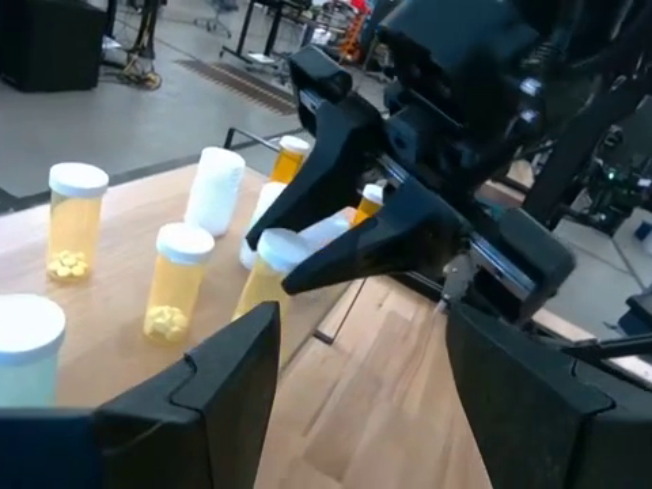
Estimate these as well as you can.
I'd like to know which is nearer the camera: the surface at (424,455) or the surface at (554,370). The surface at (554,370).
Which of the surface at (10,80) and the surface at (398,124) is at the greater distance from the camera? The surface at (10,80).
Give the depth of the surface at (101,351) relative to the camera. 0.216 m.
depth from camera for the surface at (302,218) 0.248 m.
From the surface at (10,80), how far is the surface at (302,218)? 3.287 m.
